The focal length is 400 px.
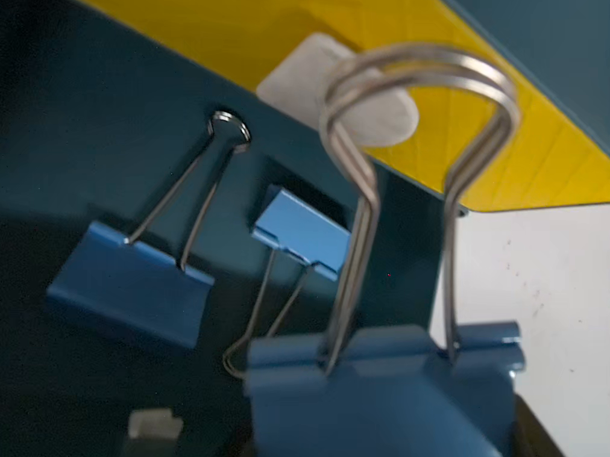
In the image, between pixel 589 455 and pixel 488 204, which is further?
pixel 589 455

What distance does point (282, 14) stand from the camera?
0.276 ft

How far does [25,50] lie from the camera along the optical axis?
0.544ft

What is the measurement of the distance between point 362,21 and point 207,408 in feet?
0.543

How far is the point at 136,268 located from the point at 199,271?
27 millimetres

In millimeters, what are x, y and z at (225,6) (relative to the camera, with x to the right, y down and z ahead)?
(-16, -45, 88)

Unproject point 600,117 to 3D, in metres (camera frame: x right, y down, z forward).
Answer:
(0.080, -0.028, 0.094)

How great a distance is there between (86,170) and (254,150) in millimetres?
66

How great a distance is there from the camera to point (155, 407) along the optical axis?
0.185 meters

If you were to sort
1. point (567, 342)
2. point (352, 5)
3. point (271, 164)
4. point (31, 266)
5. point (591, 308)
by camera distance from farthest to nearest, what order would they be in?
point (591, 308) → point (567, 342) → point (271, 164) → point (31, 266) → point (352, 5)

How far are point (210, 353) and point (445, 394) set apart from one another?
0.136 m

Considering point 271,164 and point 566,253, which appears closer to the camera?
point 271,164

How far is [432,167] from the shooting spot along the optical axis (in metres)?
0.129

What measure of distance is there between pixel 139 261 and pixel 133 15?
9.6cm

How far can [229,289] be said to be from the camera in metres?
0.199

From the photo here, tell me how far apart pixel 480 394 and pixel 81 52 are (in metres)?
0.179

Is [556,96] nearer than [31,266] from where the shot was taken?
Yes

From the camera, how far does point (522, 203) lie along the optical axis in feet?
0.447

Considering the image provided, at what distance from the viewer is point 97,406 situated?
174 mm

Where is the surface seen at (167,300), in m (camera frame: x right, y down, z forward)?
(-0.050, 0.024, 0.174)

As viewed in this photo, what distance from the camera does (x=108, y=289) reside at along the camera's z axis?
16.4 centimetres

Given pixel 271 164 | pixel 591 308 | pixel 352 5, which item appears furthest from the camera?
pixel 591 308

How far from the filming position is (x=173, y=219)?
188 mm
